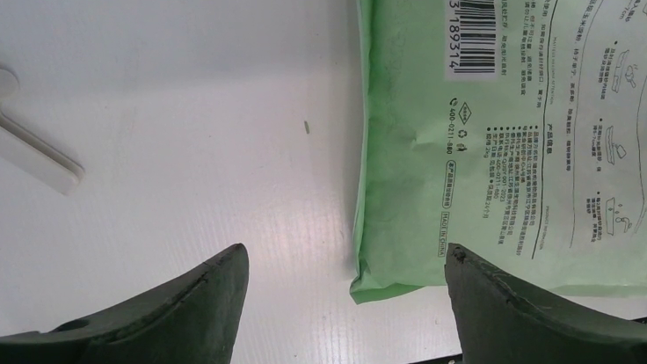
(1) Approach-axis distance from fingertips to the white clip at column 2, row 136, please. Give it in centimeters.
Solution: 8.6 centimeters in the pointing direction.
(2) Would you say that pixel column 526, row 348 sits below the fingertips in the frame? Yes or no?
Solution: Yes.
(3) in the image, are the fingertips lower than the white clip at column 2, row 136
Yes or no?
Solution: Yes.
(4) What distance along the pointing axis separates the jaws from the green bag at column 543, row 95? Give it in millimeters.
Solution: Roughly 107 millimeters.
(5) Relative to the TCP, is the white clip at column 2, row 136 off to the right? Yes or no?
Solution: No
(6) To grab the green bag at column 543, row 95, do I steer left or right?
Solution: Right, that's it.
